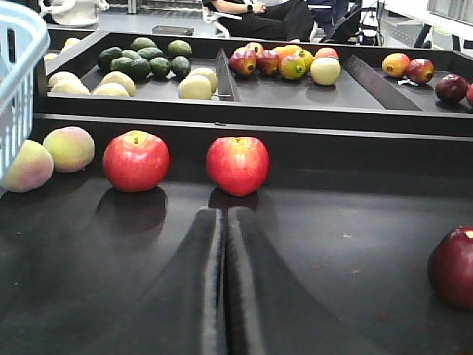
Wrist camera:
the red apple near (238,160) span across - 0.094 m
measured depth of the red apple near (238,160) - 0.711 m
